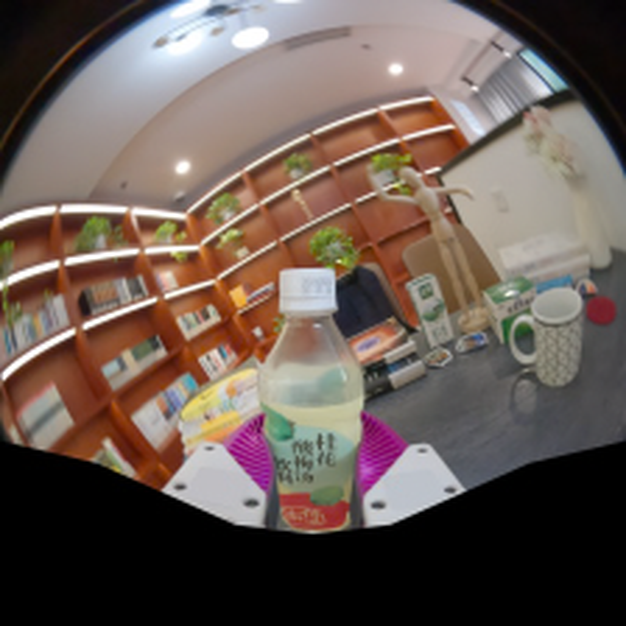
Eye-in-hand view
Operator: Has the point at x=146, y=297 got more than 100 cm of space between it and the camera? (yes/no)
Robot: Yes.
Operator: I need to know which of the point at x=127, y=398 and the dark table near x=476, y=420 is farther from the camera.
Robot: The point at x=127, y=398.
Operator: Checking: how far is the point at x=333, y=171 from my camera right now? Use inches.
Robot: ~81.2 in.
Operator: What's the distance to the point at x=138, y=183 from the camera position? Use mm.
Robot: ~1494 mm.
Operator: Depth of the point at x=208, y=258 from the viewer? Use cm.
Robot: ~240.6 cm.
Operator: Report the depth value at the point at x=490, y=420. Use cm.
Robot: ~19.2 cm.
